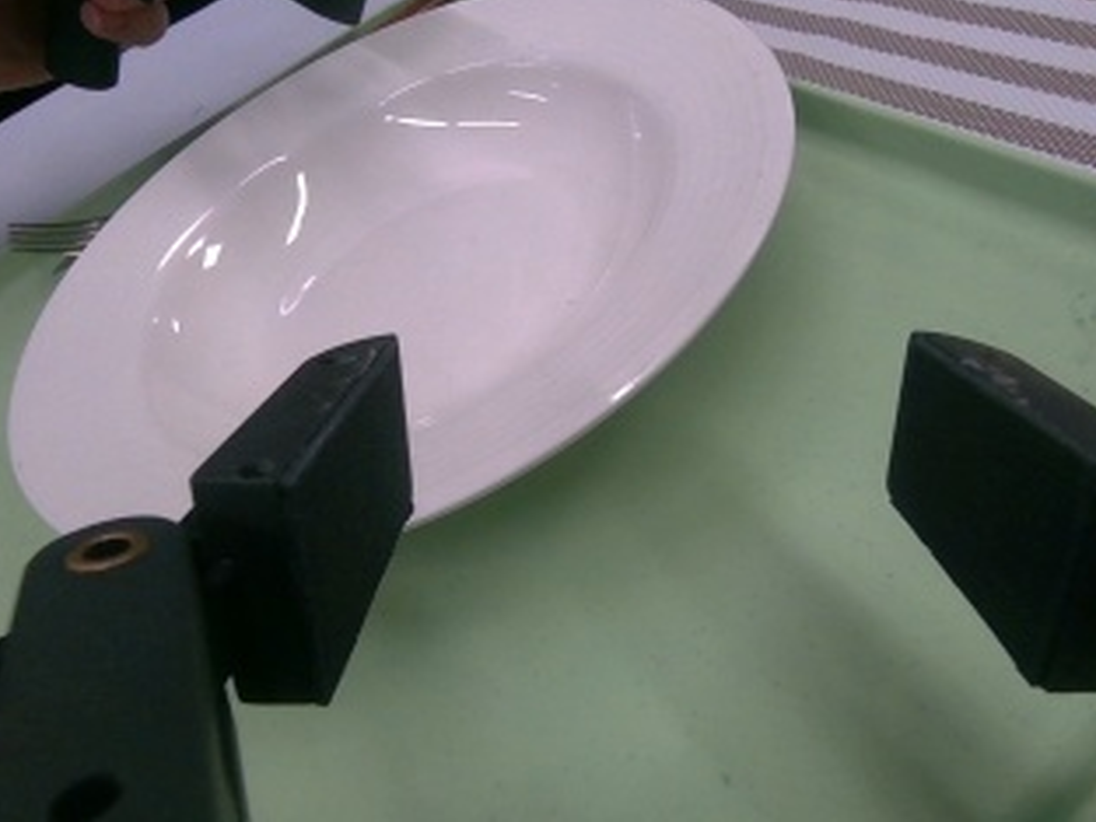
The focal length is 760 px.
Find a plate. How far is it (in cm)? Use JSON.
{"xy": [491, 190], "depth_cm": 25.1}
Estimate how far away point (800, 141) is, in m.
0.217
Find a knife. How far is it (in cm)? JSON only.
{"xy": [82, 54], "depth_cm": 27.7}
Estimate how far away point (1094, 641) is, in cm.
7.2
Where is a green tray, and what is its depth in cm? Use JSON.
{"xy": [677, 641], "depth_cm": 13.9}
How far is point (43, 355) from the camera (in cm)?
20.6
